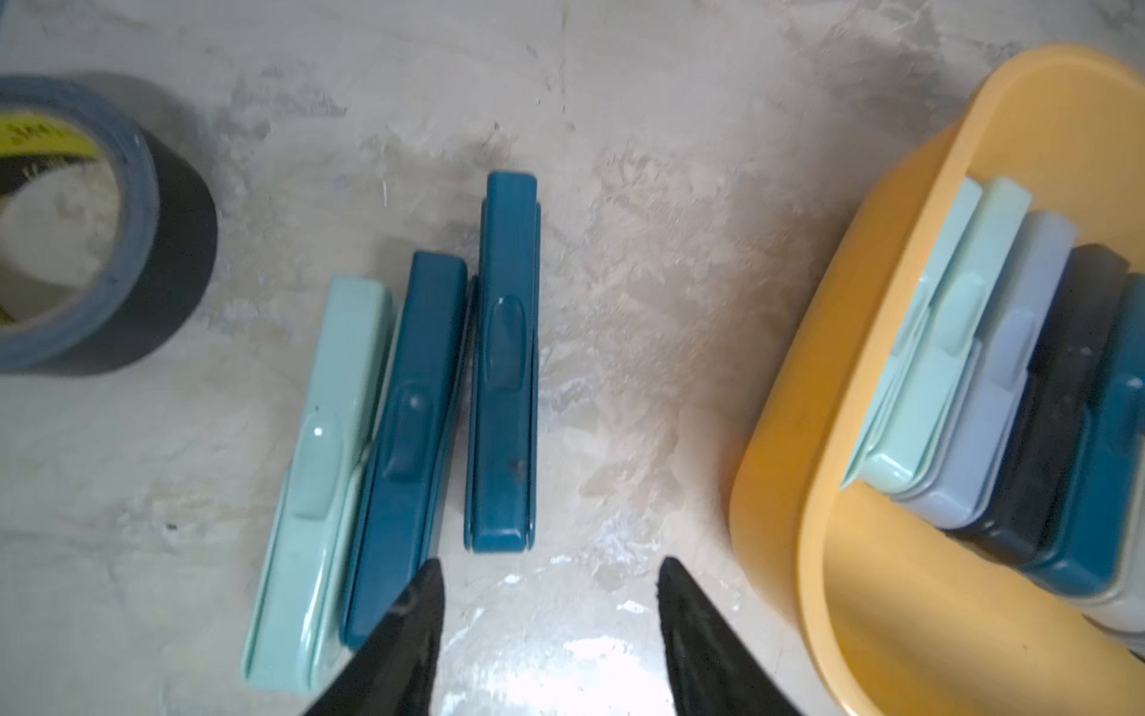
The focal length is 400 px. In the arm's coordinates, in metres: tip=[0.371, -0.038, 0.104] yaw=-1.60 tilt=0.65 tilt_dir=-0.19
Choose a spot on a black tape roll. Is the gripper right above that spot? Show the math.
Black tape roll: at (154, 259)
Where the gripper would land: (542, 520)
Gap right in the picture ≈ -0.146 m
Gap up in the picture ≈ 0.090 m
Picture right, in the arm's axes = (cos(yaw), sin(yaw)) = (cos(-1.60), sin(-1.60)) = (-0.029, -1.000)
Picture up, in the arm's axes = (-sin(yaw), cos(yaw)) = (1.000, -0.029)
Move = gap right × picture right + gap up × picture up = -0.146 × (-0.029, -1.000) + 0.090 × (1.000, -0.029) = (0.094, 0.143) m
New position = tip + move = (0.371, -0.038) + (0.094, 0.143) = (0.465, 0.105) m
Length of the move = √(0.094² + 0.143²) = 0.171 m
Lined up (within 0.02 m)? 0.171 ≥ 0.02, so no
